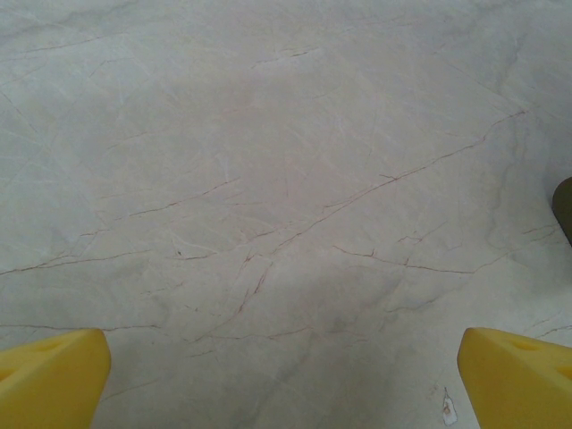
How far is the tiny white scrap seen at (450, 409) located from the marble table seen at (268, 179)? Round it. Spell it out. Four inches.
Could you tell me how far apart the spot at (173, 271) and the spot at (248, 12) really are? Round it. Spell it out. Six inches.
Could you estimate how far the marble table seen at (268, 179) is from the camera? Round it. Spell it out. Six inches.
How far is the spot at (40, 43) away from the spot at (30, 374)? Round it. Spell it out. Six inches.
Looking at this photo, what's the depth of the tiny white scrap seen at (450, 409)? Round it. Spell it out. Five inches.
